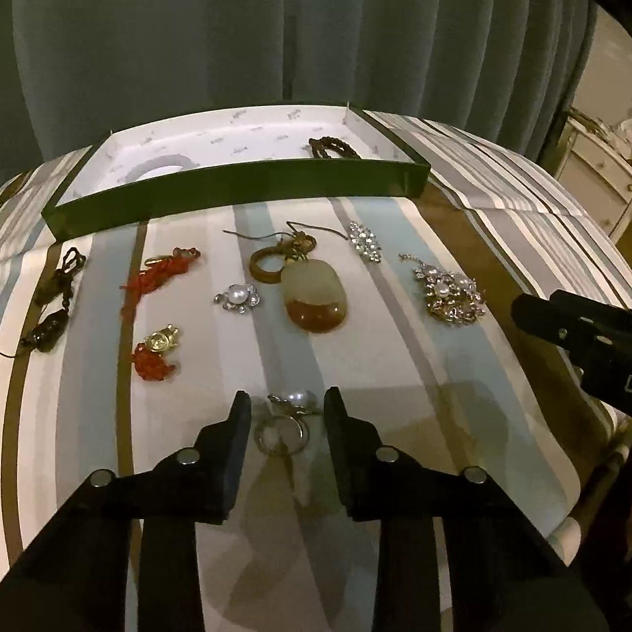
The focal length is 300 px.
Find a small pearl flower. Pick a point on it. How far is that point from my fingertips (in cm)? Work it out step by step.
Where the fingertips would meet: at (286, 403), depth ≈ 13.1 cm
Small pearl flower: at (238, 297), depth ≈ 15.7 cm
Ahead = object depth - fingertip depth = 15.7 - 13.1 = 2.6 cm
Right of the fingertips ≈ -2.6 cm
Down from the fingertips ≈ -5.0 cm
Distance = √(ahead² + right² + down²) = √(2.6² + (-2.6)² + (-5.0)²) = 6.2 cm
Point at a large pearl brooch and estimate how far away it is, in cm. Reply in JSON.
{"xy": [452, 294], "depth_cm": 15.6}
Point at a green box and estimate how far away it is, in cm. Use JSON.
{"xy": [236, 187], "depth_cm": 20.1}
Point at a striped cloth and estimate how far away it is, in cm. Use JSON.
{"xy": [382, 370], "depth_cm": 14.0}
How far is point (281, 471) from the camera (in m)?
0.113
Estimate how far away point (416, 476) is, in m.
0.068
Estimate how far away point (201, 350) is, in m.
0.144
